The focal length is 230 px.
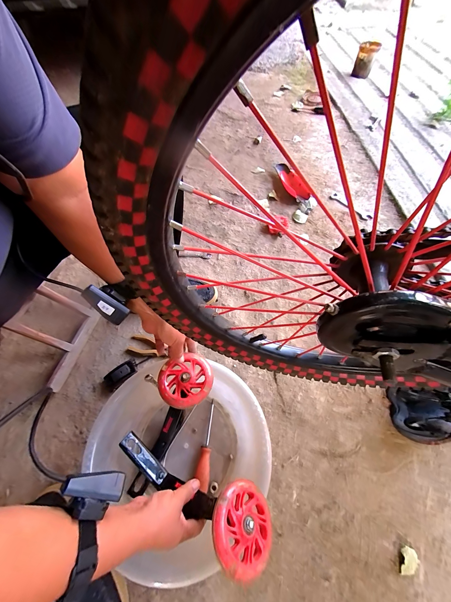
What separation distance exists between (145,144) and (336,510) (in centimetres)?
67.3

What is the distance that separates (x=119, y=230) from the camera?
0.573 ft

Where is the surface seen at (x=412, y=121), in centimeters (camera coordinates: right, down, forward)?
(84.8, -81.5, 102.4)

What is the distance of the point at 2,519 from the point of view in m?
0.22

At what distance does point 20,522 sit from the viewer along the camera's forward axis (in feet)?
0.75

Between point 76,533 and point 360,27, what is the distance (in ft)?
10.05

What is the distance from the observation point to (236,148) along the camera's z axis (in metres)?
1.14

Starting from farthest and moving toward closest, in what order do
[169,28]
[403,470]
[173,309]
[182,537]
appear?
[403,470], [182,537], [173,309], [169,28]

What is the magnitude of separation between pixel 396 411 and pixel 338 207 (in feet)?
2.27

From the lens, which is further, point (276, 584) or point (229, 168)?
point (229, 168)

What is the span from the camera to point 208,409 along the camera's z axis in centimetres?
55.1

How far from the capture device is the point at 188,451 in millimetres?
514

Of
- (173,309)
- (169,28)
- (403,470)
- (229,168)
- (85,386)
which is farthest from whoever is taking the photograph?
(229,168)

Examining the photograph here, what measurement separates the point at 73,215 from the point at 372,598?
784 mm

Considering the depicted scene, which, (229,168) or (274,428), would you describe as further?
(229,168)

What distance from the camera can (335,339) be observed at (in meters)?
0.21

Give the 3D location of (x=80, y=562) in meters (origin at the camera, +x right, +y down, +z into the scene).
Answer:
(-0.158, 0.283, 0.245)

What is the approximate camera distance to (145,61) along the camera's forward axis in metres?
0.09

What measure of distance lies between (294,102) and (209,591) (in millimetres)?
1899

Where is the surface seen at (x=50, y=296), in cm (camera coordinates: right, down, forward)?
(-46.0, -1.1, 59.4)

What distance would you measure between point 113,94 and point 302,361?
15.26 inches

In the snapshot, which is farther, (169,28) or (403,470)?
(403,470)

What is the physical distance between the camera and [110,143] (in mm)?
120
